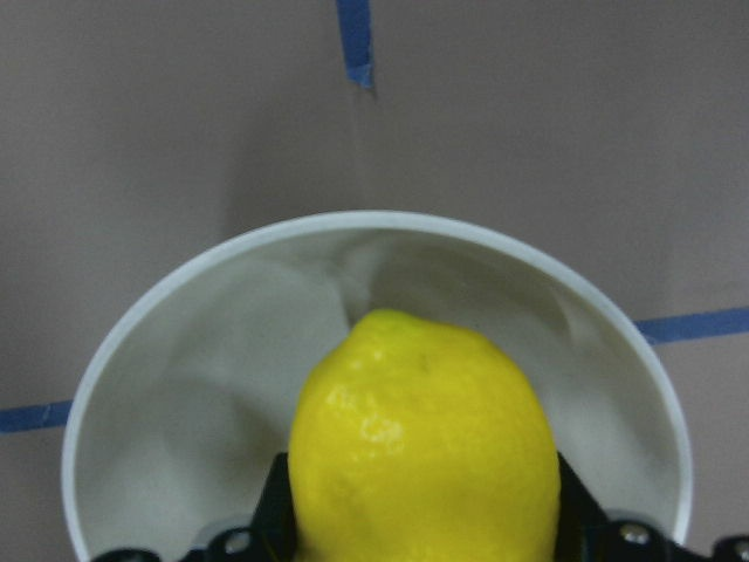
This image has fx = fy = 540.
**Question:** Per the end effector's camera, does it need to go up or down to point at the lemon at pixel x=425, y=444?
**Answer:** Up

